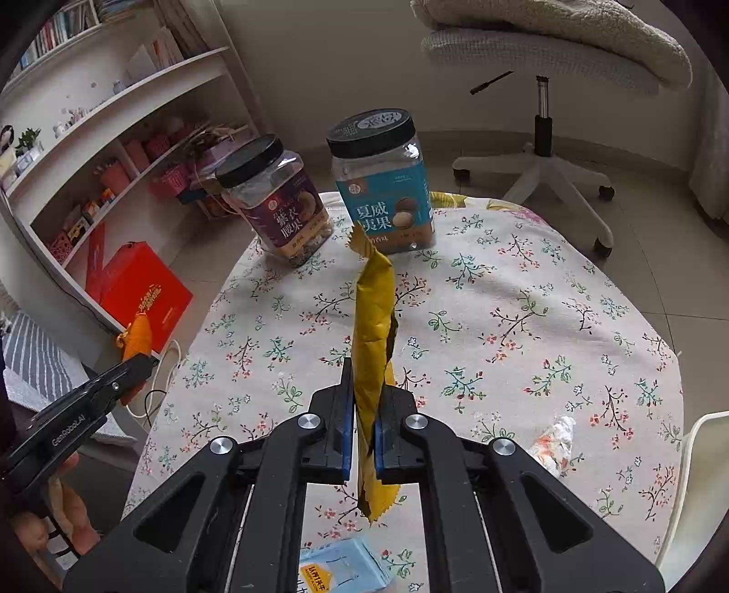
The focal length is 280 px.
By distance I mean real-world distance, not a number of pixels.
> how far the spot at <216, 131> from the spot at <179, 159>
Estimated: 23.0 cm.
> Relative to the camera, is the spot at <216, 131> nearer than the spot at <466, 267>? Return a boolean.
False
> How far is the spot at <598, 375> located from the spot at <369, 91>?
Somewhere around 115.0 cm.
> What depth would a depth sensor at the camera report for the spot at <210, 359>?
32.4 cm, roughly.
> Judge whether the spot at <505, 388> lies more than 13 cm away from the camera. Return a boolean.
True
